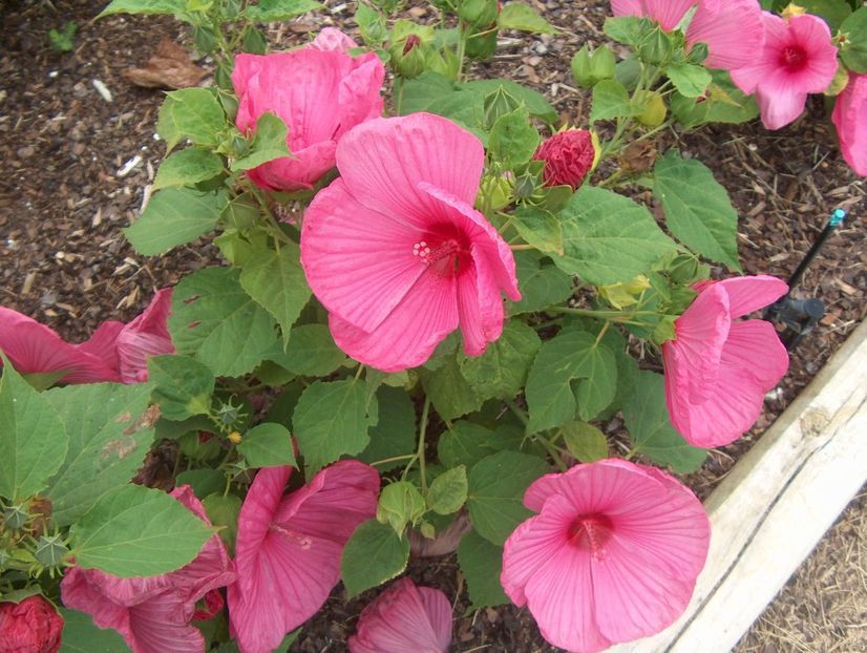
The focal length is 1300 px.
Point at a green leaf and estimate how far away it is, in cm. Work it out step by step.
Location: (138, 533)
Edge pixels: (69, 536), (212, 529)
Size in pixels = sqrt((212 - 69)^2 + (536 - 529)^2) = 143 px
True size ≈ 9.6 cm
Depth = focal length * true size / size in pixels = 1300 * 9.6 / 143 = 87.3 cm
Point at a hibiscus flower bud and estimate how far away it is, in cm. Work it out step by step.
Location: (567, 158)
Edge pixels: (545, 184), (589, 131)
Size in pixels = sqrt((589 - 545)^2 + (184 - 131)^2) = 69 px
True size ≈ 4.8 cm
Depth = focal length * true size / size in pixels = 1300 * 4.8 / 69 = 90.4 cm
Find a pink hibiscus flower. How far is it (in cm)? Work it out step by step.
Location: (406, 244)
Edge pixels: (398, 118), (415, 365)
Size in pixels = sqrt((415 - 398)^2 + (365 - 118)^2) = 248 px
True size ≈ 17.3 cm
Depth = focal length * true size / size in pixels = 1300 * 17.3 / 248 = 90.7 cm
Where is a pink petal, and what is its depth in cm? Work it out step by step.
Location: (357, 257)
Edge pixels: (319, 191), (389, 313)
Size in pixels = sqrt((389 - 319)^2 + (313 - 191)^2) = 141 px
True size ≈ 9.9 cm
Depth = focal length * true size / size in pixels = 1300 * 9.9 / 141 = 91.3 cm
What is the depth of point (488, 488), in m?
1.15
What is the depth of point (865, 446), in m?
1.34
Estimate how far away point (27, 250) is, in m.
1.36
